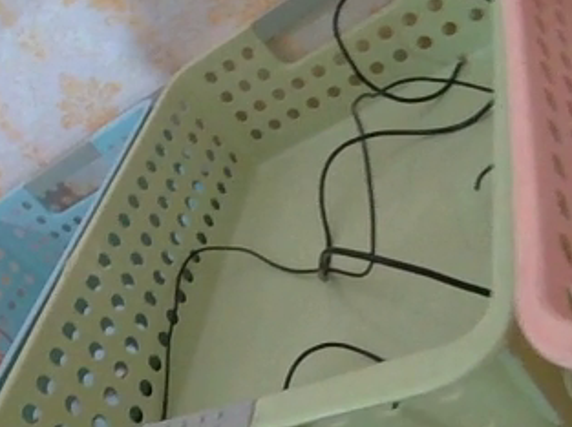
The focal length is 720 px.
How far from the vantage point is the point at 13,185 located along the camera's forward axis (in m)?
0.55

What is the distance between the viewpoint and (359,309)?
30.5cm

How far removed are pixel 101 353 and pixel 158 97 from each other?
0.18 m

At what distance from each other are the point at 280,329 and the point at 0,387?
126 mm

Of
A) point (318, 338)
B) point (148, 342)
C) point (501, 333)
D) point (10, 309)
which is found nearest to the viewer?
point (501, 333)

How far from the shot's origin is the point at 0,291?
52.7 centimetres

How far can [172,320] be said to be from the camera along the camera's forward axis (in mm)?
359

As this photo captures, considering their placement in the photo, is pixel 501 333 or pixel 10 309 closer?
pixel 501 333

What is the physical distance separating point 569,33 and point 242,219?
0.723 ft

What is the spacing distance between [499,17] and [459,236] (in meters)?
0.10

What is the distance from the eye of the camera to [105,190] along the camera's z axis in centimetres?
37.5

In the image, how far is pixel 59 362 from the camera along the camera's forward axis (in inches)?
11.93

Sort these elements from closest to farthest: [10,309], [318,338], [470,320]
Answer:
1. [470,320]
2. [318,338]
3. [10,309]

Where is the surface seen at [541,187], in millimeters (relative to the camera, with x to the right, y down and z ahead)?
(55, -5, 163)

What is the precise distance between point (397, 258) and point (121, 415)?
14.0 centimetres

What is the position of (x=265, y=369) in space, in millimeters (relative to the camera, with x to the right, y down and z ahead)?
(-9, 69, 315)

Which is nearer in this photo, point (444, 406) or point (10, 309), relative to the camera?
point (444, 406)

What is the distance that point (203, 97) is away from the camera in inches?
17.63

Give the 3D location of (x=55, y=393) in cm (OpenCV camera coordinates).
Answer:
(-9.6, 7.5, 28.6)

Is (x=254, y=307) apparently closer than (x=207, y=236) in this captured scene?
Yes

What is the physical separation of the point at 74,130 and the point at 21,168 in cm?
6.7

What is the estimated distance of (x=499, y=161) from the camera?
0.598 feet

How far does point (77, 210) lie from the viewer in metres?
0.52
